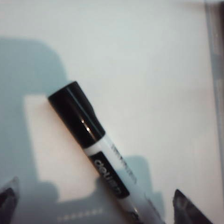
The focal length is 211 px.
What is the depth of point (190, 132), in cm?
13.9
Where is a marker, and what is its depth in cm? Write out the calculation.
Pixel: (94, 154)
Edges: (94, 166), (118, 151)
Apparent span = sqrt((118 - 94)^2 + (166 - 151)^2) = 28 px
Physical span: about 1.4 cm
Distance from the camera = focal length * physical span / apparent span = 211 * 1.4 / 28 = 10.5 cm
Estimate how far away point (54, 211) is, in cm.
11.1
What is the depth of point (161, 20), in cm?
13.3
